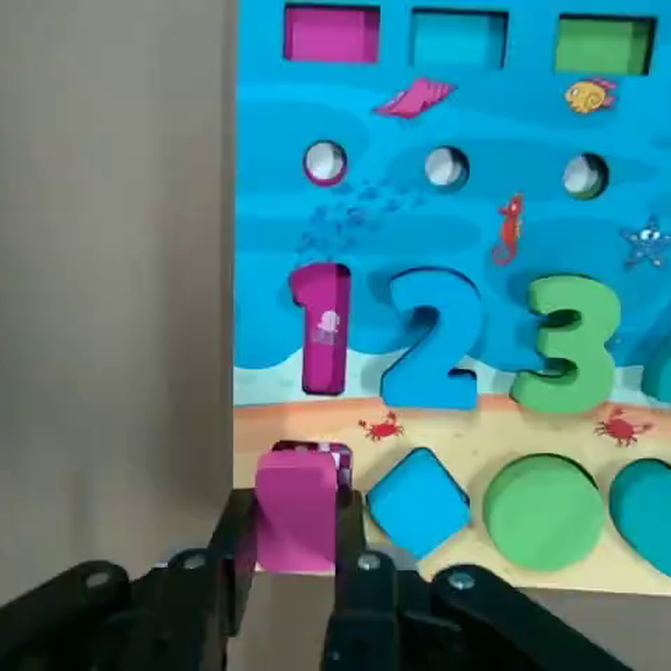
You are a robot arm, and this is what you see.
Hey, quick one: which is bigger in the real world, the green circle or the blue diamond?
the green circle
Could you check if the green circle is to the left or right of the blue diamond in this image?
right
